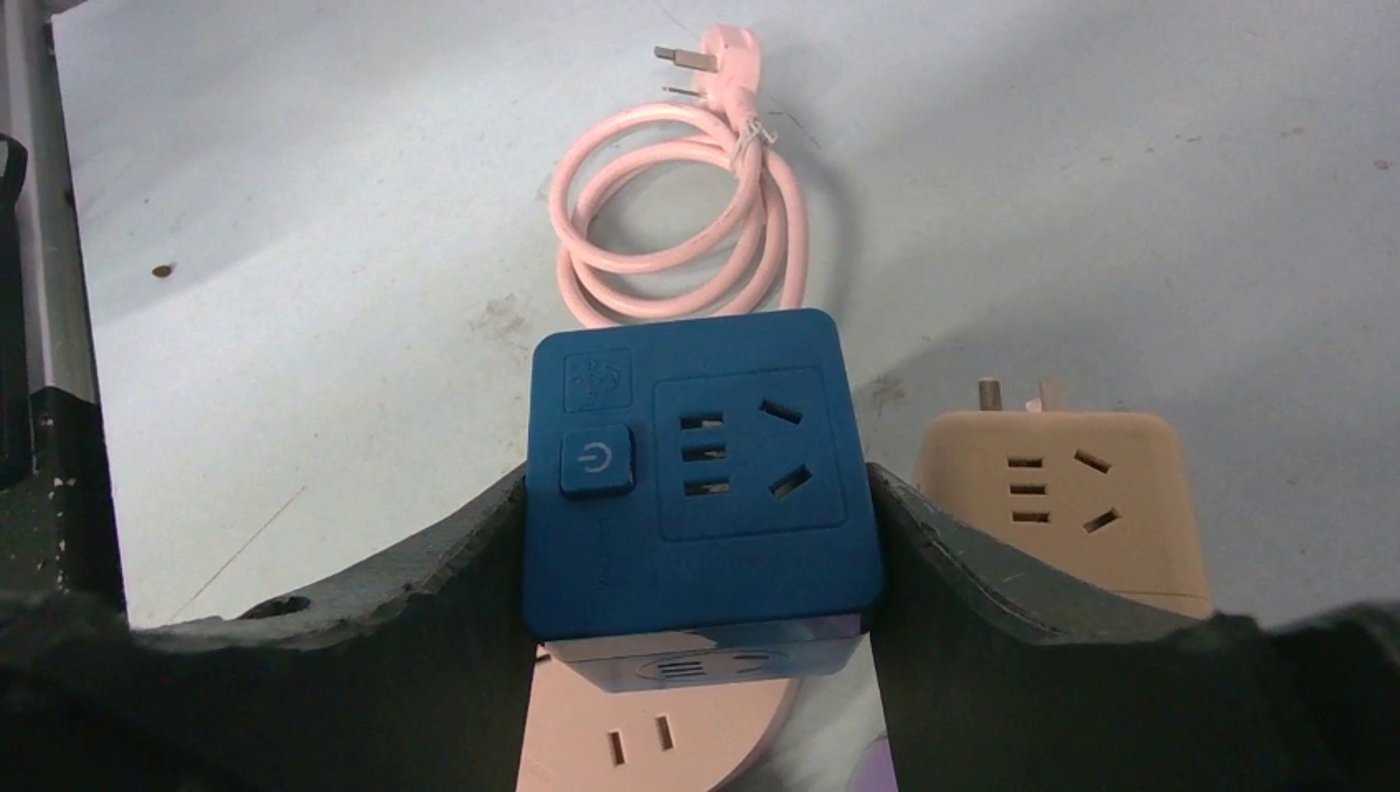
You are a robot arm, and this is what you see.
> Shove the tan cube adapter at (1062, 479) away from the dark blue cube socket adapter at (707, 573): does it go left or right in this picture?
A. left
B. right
B
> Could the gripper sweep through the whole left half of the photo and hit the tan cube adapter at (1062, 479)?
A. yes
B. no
B
